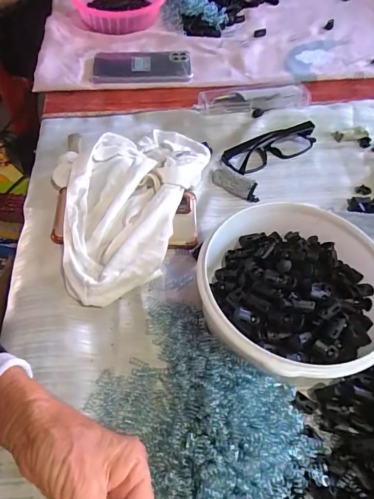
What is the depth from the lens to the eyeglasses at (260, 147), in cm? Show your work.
Opposite edges: (221, 162), (315, 127)
Actual size across the line of sight ≈ 13.4 cm
Size in pixels = √((315 - 221)² + (162 - 127)²) = 100 px
Focal length ≈ 370 px
Depth = focal length · actual size / size in pixels = 370 · 13.4 / 100 = 49.6 cm
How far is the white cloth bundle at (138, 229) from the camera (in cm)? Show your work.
Opposite edges: (109, 132), (109, 305)
Actual size across the line of sight ≈ 20.4 cm
Size in pixels = 305 - 132 = 173 px
Depth = focal length · actual size / size in pixels = 370 · 20.4 / 173 = 43.6 cm
